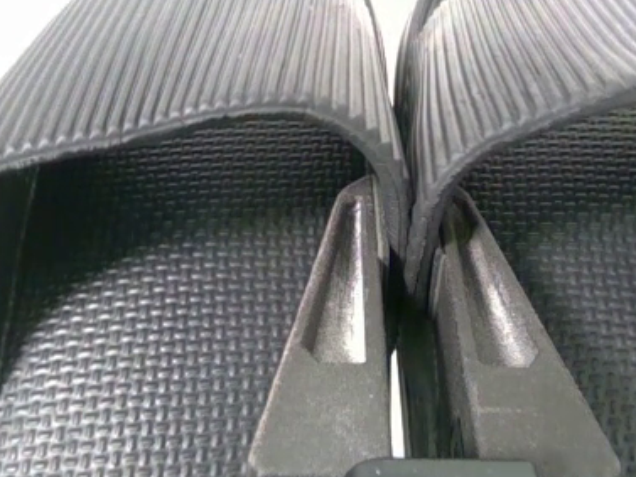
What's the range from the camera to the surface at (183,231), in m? Approximately 0.148 metres.
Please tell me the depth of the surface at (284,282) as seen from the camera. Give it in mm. The depth is 142 millimetres.
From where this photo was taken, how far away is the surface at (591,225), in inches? Maybe 5.6 inches.
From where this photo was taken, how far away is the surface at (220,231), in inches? It's roughly 5.9 inches from the lens.
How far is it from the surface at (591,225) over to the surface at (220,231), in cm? Close to 9.9 centimetres.
